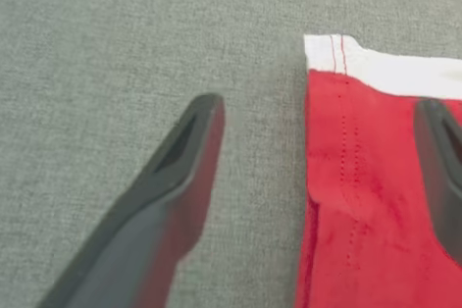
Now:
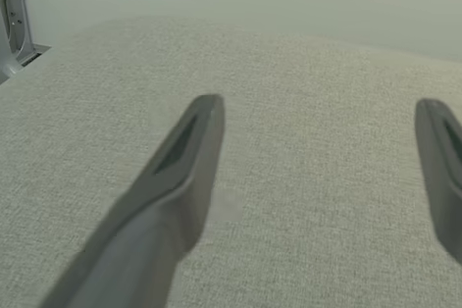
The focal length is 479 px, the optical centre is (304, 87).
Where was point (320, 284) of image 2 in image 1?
[111, 179]
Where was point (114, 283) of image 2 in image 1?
on the gripper
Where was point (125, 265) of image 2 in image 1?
on the gripper
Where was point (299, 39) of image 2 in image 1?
out of view
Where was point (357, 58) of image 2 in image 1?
out of view
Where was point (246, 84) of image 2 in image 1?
out of view
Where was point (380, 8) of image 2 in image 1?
out of view
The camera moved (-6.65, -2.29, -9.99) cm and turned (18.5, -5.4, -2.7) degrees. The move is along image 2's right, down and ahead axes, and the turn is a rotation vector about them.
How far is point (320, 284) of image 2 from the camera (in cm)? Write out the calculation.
Match in image 1: (111, 179)
Lens distortion: small
With the camera's turn undone = (111, 179) rotated by (-18.5, 5.4, 2.7) degrees = (134, 340)
Disparity in x = 134 - 320 = -186 px
Pixels from centre = 134 - 304 = -170 px
Depth = (focal length * move right - pixels from centre * move ahead) / disparity = (479 * (-6.65) - (-170) * (-9.99)) / (-186) = (-3185.35 - 1698.3) / (-186) = -4883.65 / (-186) = 26.3 cm
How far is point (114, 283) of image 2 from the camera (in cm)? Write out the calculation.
Match in image 1: it moves with the camera, so can't triangulate
Estimated depth: about 6.4 cm
